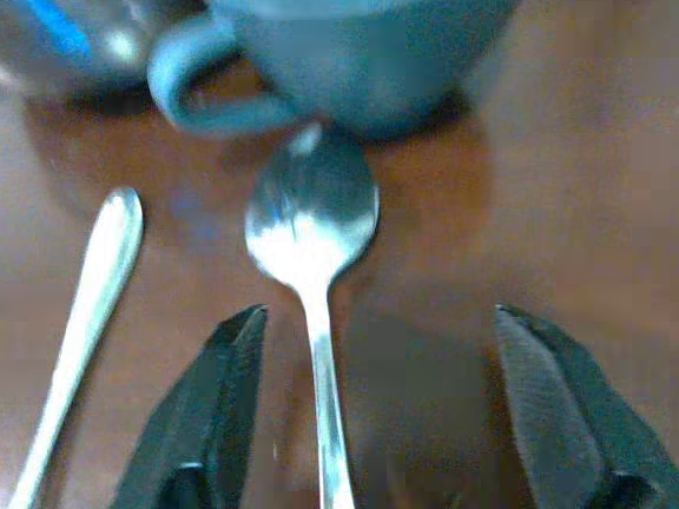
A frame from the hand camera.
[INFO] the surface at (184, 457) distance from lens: 0.066 m
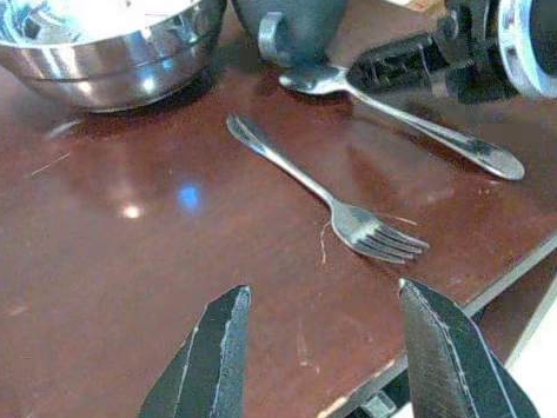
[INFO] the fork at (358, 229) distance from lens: 0.267 m
